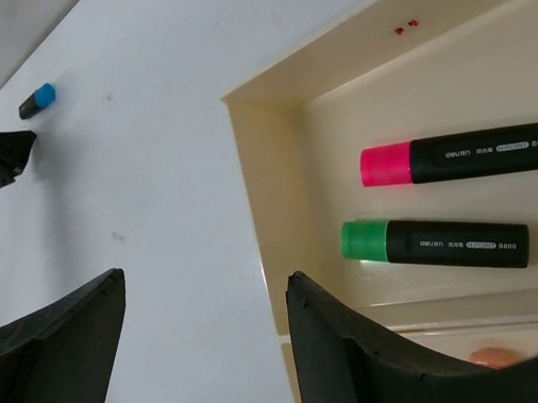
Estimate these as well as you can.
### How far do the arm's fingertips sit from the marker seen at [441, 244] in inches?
about 6 inches

